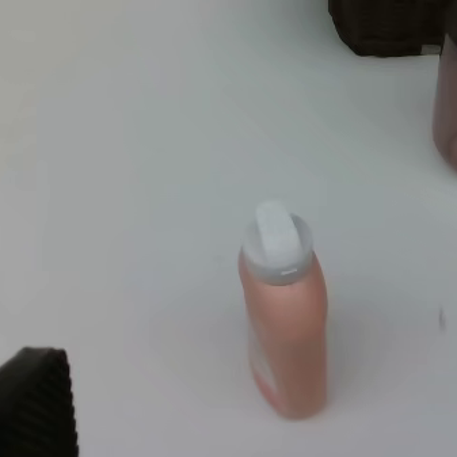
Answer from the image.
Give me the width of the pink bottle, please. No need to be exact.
3 centimeters
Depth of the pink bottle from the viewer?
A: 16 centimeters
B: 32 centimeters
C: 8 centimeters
B
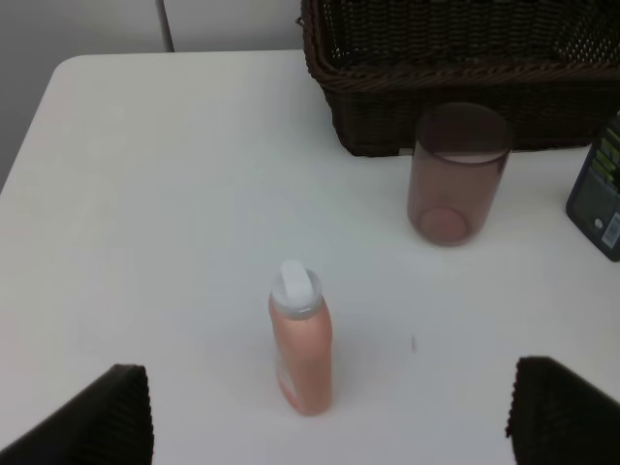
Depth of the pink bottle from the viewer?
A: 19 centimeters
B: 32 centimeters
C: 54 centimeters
B
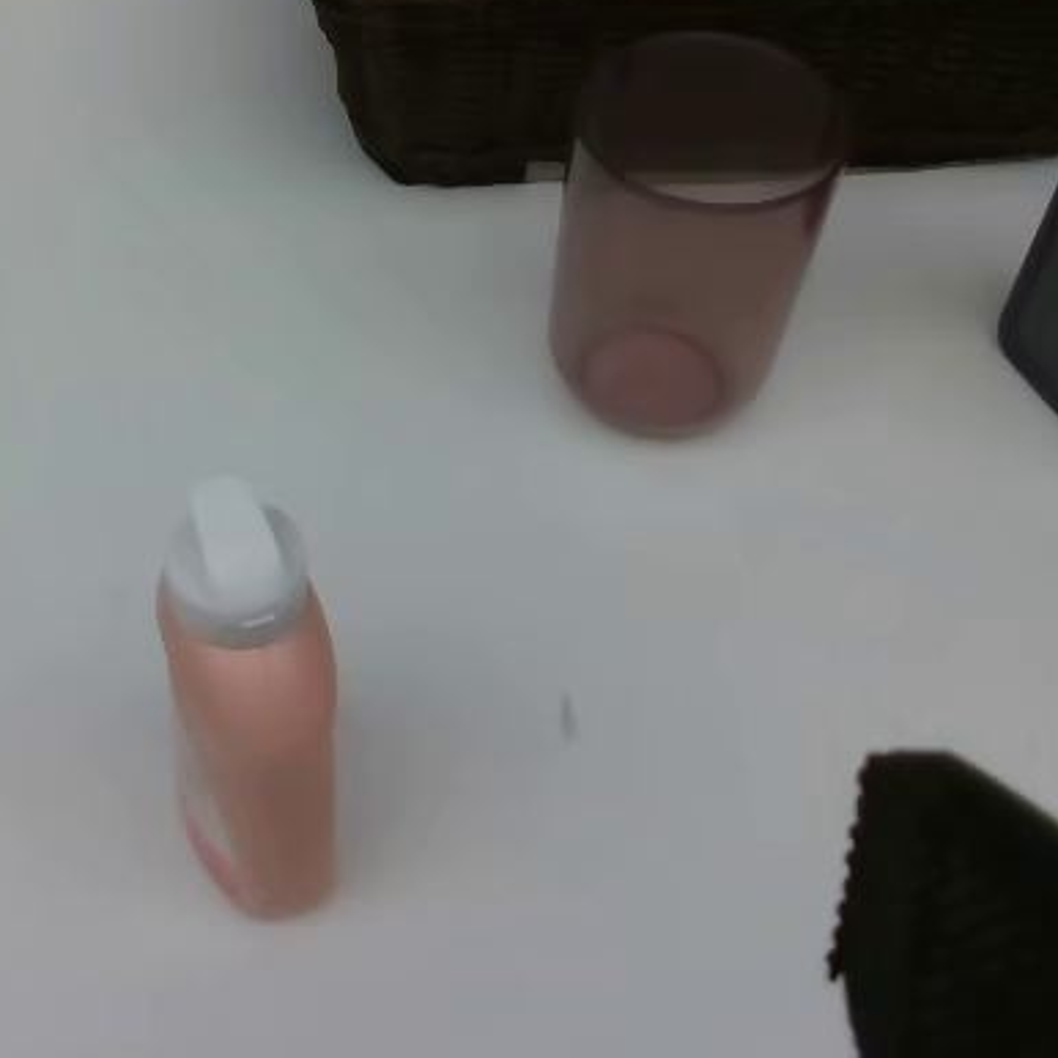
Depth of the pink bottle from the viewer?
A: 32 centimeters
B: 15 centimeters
A
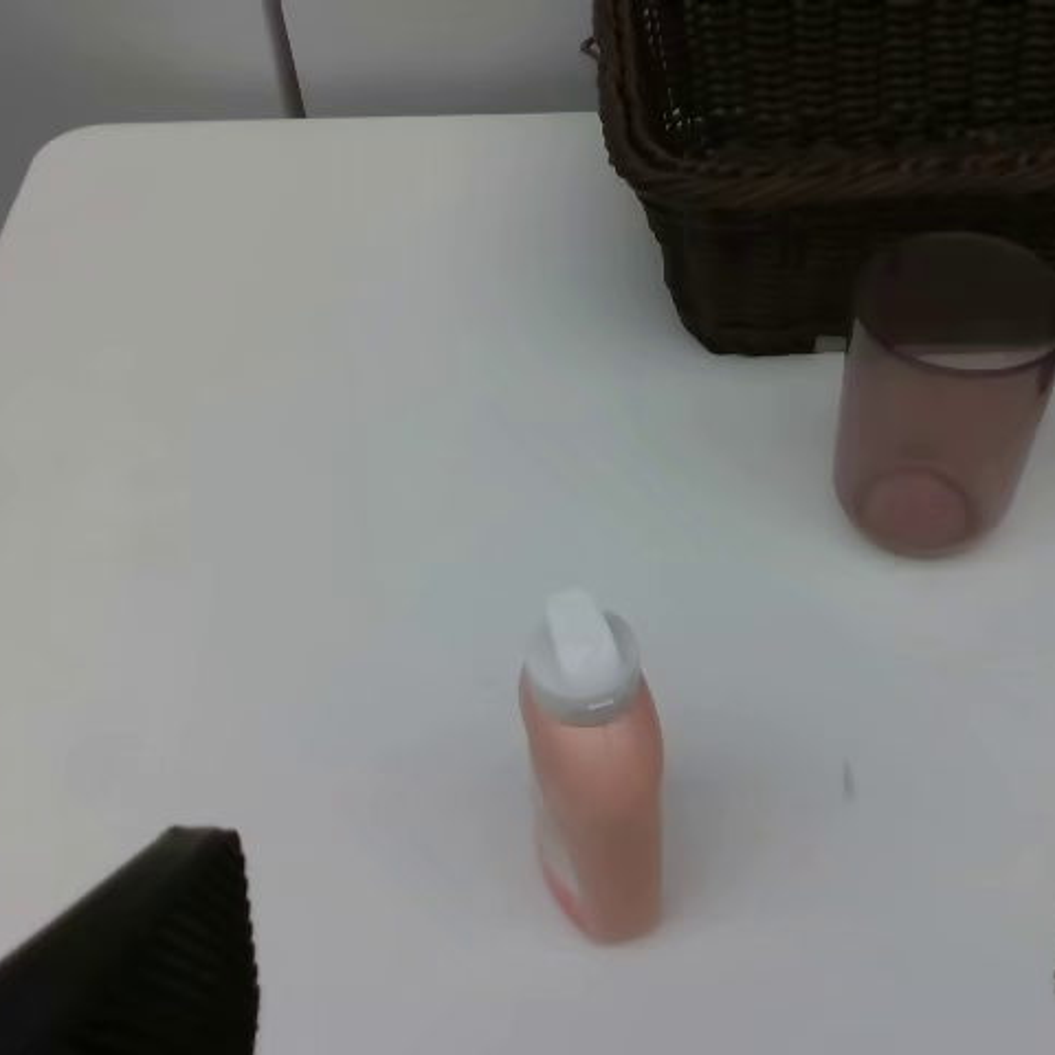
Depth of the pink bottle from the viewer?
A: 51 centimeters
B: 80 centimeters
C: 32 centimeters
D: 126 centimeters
C
